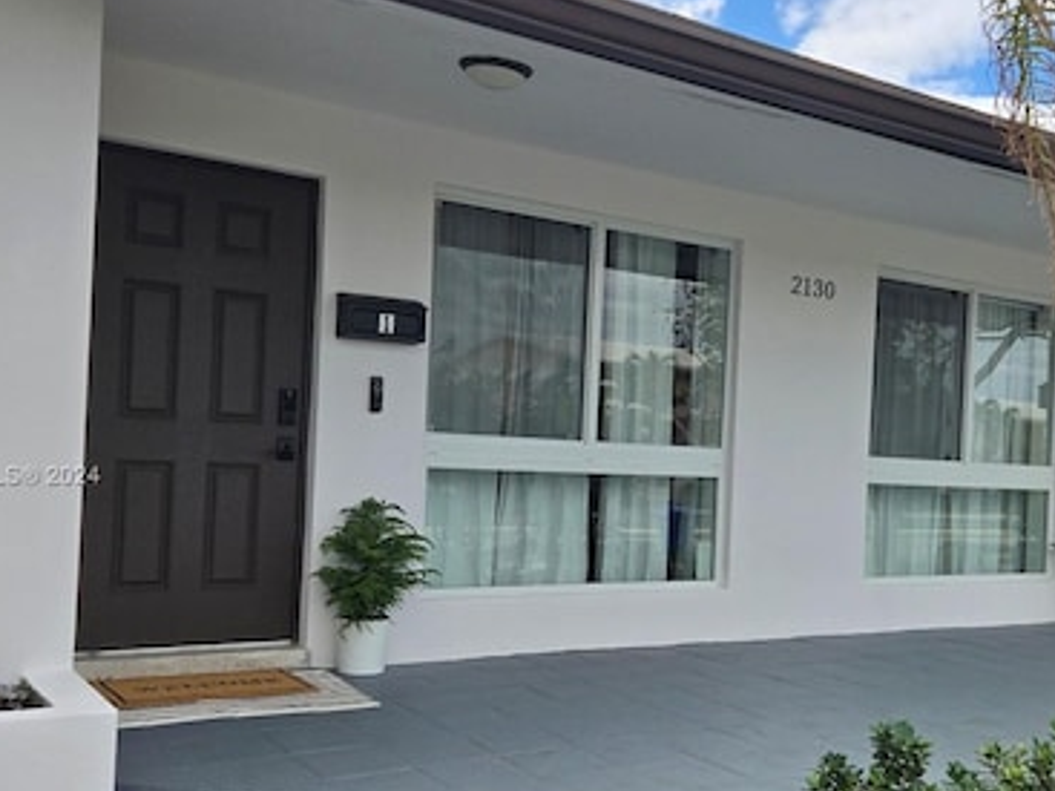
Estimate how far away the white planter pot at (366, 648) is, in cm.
496.5
